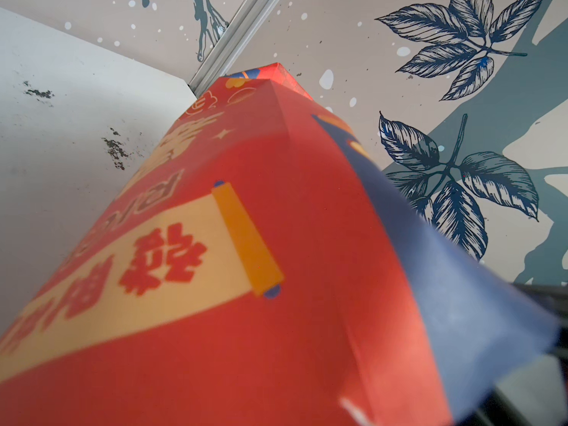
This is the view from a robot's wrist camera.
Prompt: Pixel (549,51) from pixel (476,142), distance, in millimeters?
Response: 136 mm

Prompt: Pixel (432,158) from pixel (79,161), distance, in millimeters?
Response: 525 mm

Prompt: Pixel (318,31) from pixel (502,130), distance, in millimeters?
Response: 359 mm

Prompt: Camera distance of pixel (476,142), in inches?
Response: 17.7 in

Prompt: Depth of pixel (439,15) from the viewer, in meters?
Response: 0.439 m

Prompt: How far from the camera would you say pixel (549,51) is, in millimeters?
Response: 400 mm

